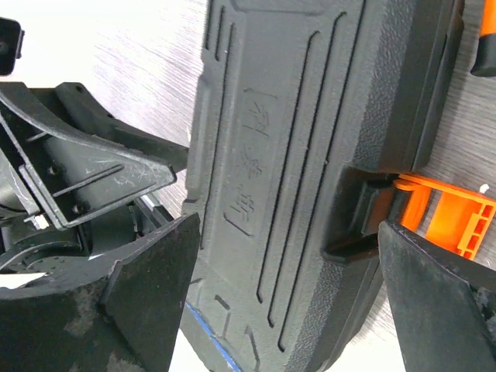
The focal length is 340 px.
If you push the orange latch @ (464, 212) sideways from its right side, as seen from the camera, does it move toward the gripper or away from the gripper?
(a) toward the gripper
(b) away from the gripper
a
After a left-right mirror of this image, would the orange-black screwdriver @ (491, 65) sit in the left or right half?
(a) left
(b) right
a
